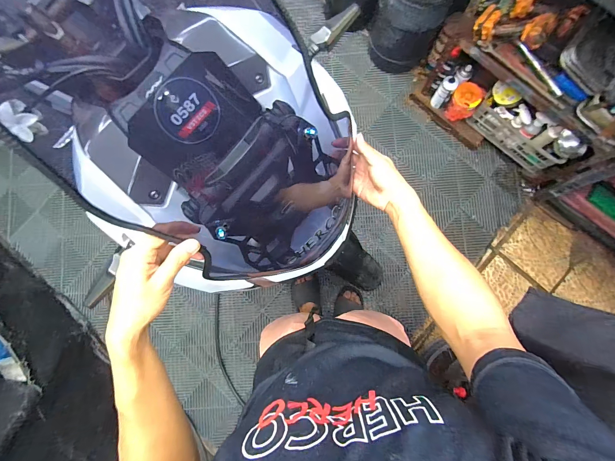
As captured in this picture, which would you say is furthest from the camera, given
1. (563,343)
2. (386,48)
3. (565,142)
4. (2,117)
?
(386,48)

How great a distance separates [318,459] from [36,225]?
172.5 cm

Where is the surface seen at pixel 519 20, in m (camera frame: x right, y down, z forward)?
(0.738, -0.731, 1.025)

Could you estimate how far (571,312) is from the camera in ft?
1.609

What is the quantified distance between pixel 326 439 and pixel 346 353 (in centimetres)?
15.9

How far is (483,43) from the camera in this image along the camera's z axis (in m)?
1.054

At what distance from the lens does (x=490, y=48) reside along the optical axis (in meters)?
1.025

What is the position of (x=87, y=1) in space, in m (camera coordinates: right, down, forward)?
(-0.297, -0.308, 0.397)

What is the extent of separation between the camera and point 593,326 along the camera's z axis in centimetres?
45.6

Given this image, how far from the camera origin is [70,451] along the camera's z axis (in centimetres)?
90.5

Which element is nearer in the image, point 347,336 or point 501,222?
point 347,336

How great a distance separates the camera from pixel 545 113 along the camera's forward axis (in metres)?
1.127

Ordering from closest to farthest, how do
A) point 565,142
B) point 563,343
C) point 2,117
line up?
point 2,117
point 563,343
point 565,142

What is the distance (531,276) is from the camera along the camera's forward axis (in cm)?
133.7

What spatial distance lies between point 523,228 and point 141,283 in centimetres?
159.1

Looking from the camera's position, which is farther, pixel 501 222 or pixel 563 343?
pixel 501 222

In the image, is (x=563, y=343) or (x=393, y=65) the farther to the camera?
(x=393, y=65)

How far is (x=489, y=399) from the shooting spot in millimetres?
285

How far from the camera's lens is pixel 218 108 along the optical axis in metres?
0.358

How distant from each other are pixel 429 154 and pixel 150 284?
1416 millimetres

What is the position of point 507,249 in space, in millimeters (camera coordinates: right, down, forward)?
(929, 87, 1366)

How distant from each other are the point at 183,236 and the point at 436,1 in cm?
138.2

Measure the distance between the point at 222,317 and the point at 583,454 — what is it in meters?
1.341
